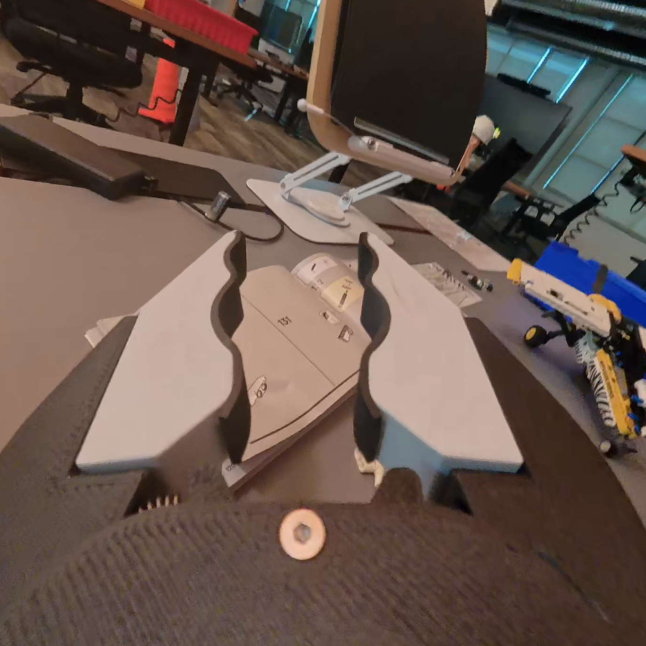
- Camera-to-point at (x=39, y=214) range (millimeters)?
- About 283 millimetres.
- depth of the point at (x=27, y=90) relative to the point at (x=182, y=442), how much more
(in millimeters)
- Roughly 1955 millimetres.
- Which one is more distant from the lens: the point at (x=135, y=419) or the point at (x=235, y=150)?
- That's the point at (x=235, y=150).
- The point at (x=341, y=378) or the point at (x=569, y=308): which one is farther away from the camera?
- I'd go with the point at (x=569, y=308).
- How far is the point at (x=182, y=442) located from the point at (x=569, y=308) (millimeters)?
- Looks like 489 millimetres.
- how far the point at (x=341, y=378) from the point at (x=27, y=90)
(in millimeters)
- The distance is about 2866 millimetres.
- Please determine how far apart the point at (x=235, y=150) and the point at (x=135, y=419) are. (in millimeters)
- It comes to 3300 millimetres.
